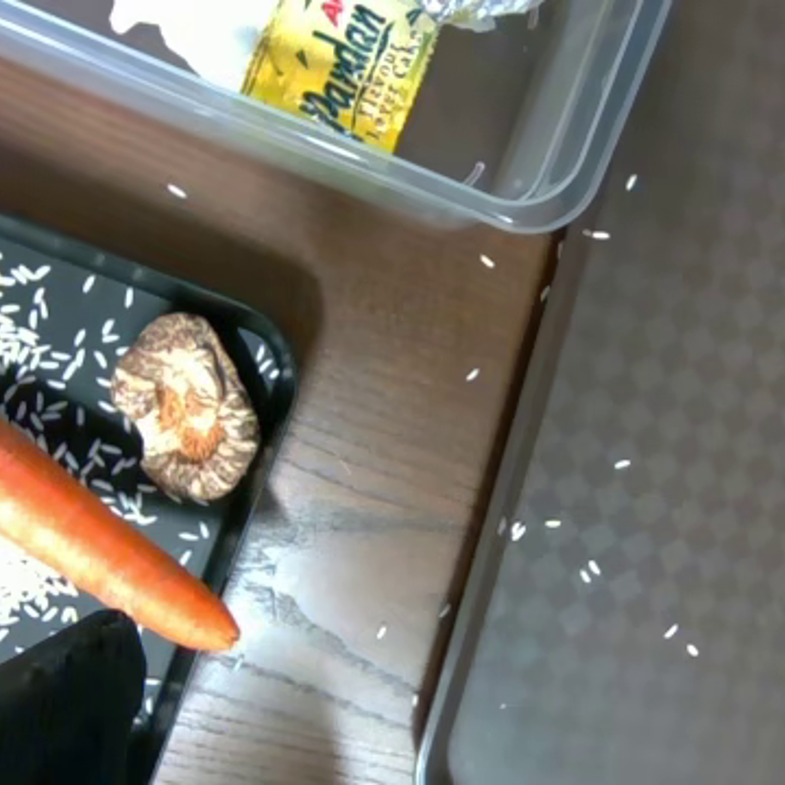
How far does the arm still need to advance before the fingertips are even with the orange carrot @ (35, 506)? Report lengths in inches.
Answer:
About 4.0 inches
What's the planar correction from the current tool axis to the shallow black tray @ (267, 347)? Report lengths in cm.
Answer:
Left 7.6 centimetres / down 2.6 centimetres
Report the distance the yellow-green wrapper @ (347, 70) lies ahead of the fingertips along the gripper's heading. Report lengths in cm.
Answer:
About 19.3 centimetres
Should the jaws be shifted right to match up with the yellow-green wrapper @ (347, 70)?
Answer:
No
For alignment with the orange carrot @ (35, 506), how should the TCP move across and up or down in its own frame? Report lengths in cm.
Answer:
Left 13.0 centimetres / down 4.9 centimetres
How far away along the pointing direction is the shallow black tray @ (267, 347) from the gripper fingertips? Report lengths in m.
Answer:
About 0.167 metres
